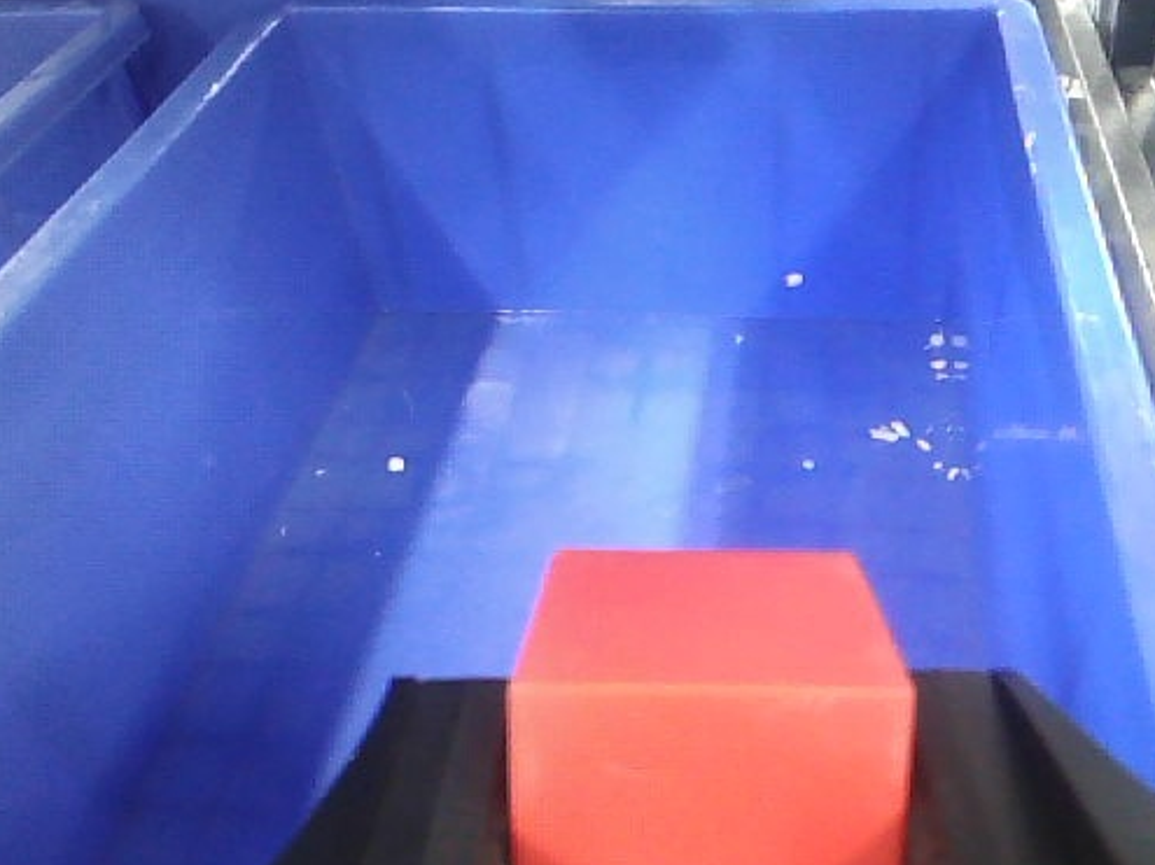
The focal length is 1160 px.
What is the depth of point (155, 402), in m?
0.434
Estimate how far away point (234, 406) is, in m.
0.488
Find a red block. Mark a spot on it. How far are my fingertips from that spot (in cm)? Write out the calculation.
Where the fingertips would meet: pixel (706, 731), depth ≈ 12.0 cm
Red block: pixel (715, 700), depth ≈ 9.9 cm
Ahead = object depth - fingertip depth = 9.9 - 12.0 = -2.1 cm
Right of the fingertips ≈ 0.1 cm
Down from the fingertips ≈ -0.8 cm
Straight-line distance = √(ahead² + right² + down²) = √((-2.1)² + 0.1² + (-0.8)²) = 2.2 cm
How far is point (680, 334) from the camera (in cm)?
61.6
